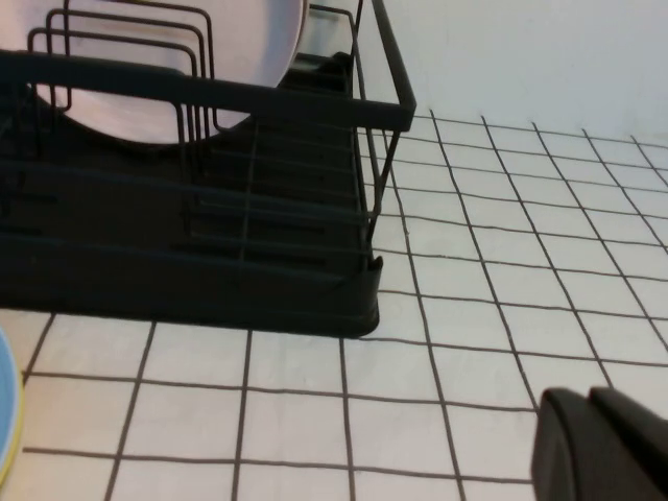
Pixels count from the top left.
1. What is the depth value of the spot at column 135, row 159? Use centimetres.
Looks like 40.0 centimetres.
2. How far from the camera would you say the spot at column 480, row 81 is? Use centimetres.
I'd say 52.2 centimetres.
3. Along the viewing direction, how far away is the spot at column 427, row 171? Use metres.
About 0.457 metres.
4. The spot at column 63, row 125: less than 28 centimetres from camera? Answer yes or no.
no
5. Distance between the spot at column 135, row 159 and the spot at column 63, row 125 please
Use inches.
It comes to 2.2 inches.
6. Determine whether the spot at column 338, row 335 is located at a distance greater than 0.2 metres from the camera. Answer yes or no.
yes
